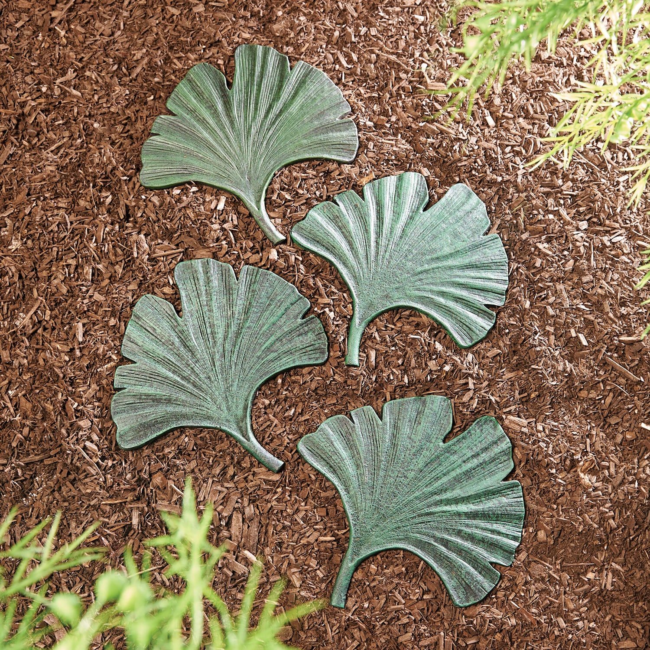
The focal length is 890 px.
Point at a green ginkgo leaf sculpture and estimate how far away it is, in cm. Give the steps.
Location: (422, 491)
Endpoints: (321, 424), (512, 553)
Size in the image = √((512 − 321)² + (553 − 424)²) = 230 px
Actual size ≈ 28.5 cm
Distance from the camera = focal length × actual size / size in the image = 890 × 28.5 / 230 = 110.3 cm
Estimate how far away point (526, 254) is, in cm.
116.2
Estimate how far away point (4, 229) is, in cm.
117.8
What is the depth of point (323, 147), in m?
1.18
